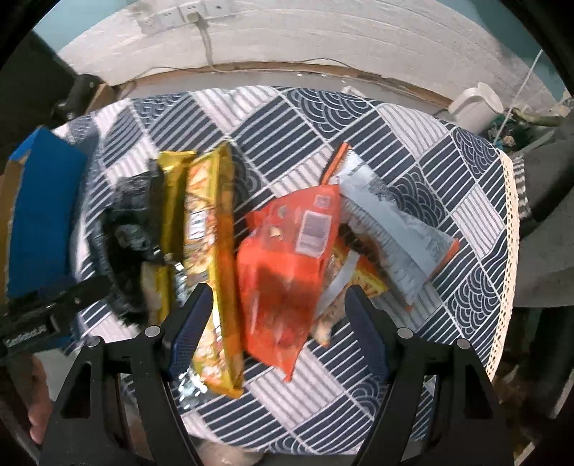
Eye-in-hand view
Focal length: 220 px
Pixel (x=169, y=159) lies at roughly 20.1 centimeters from the camera.
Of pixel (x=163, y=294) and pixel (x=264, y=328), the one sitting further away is pixel (x=163, y=294).
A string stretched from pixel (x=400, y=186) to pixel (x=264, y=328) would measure 19.0 centimeters.
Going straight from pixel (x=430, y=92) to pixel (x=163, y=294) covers 97.2 centimeters.
